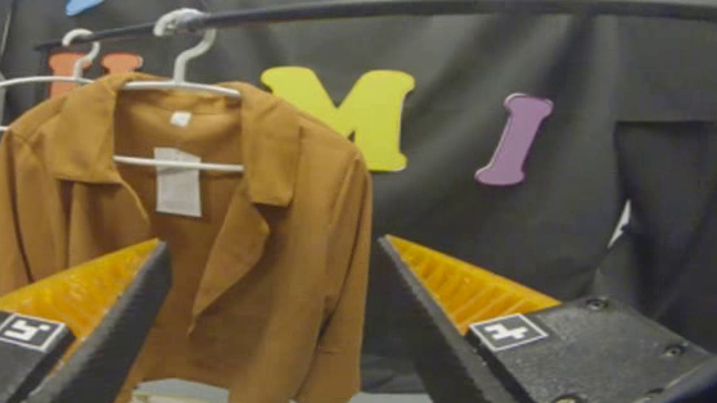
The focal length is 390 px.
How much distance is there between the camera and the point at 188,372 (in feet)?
1.590

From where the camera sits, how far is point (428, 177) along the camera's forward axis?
0.890 m

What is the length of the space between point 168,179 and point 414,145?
61.7 cm

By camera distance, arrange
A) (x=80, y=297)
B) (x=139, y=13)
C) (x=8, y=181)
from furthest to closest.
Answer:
(x=139, y=13) > (x=8, y=181) > (x=80, y=297)

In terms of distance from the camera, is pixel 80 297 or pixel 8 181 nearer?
pixel 80 297

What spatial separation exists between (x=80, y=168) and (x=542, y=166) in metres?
0.948

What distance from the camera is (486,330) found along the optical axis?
0.294 feet

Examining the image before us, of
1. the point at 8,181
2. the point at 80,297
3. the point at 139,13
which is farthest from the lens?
the point at 139,13

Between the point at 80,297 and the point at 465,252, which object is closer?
the point at 80,297

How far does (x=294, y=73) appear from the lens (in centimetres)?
83.2

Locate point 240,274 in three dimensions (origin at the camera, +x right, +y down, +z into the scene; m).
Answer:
(-0.115, 0.087, 0.379)

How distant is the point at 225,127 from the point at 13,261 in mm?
309

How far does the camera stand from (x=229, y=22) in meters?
0.283

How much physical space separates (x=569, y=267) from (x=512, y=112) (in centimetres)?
56.9

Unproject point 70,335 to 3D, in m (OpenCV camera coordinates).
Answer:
(-0.065, 0.042, 0.069)

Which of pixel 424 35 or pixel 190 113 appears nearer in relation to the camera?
pixel 190 113

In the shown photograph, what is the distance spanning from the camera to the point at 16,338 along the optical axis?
0.056 metres

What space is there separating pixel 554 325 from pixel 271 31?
35.12 inches

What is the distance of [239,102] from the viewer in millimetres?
355

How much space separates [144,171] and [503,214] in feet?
2.728

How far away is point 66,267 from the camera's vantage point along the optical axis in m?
0.325

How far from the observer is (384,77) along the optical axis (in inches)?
32.72

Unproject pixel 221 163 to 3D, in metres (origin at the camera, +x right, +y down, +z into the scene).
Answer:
(-0.132, -0.040, 0.362)
